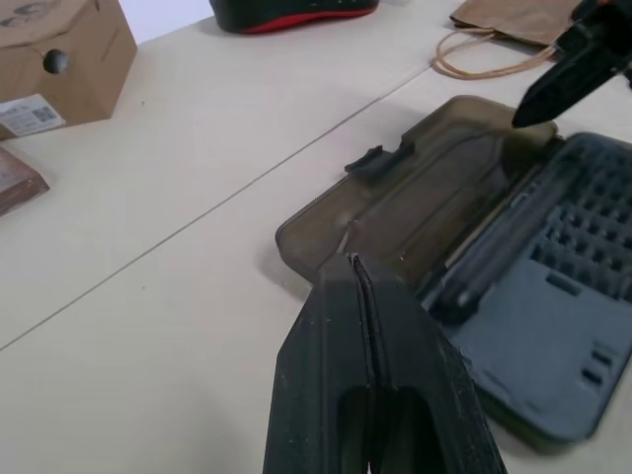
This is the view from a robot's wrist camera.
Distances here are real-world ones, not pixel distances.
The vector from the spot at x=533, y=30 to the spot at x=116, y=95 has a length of 43.6 centimetres.
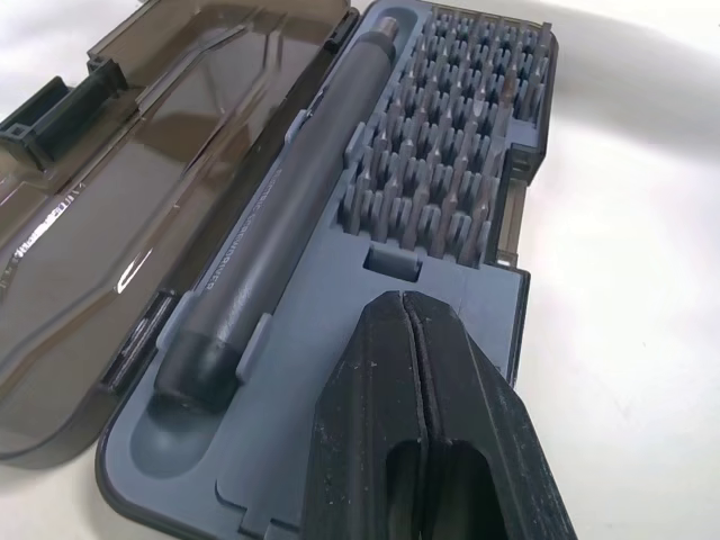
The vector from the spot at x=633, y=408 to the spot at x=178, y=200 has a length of 13.4 centimetres.
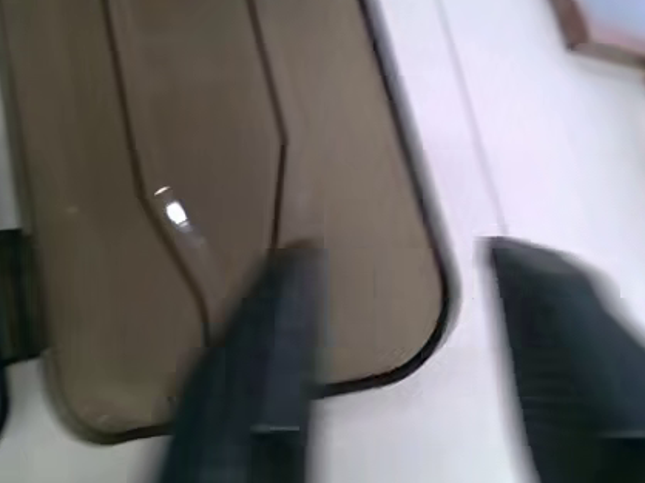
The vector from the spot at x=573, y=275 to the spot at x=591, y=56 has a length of 36.6 centimetres.
